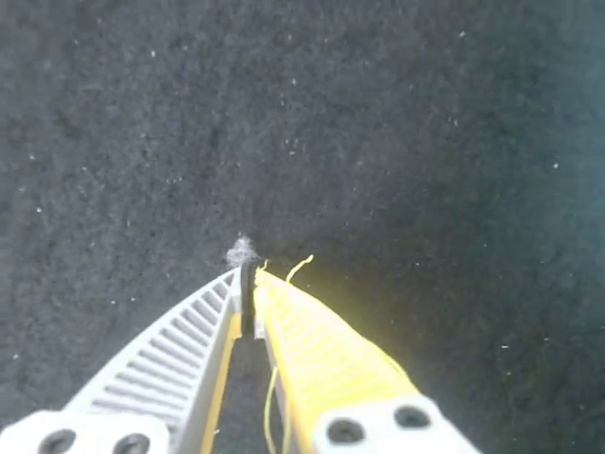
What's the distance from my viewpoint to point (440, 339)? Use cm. 14.0 cm
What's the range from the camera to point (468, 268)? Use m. 0.137 m
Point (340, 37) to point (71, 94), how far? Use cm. 8.0 cm
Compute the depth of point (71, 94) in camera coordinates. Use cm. 12.5 cm
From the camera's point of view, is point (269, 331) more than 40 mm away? yes
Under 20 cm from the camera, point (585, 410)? yes
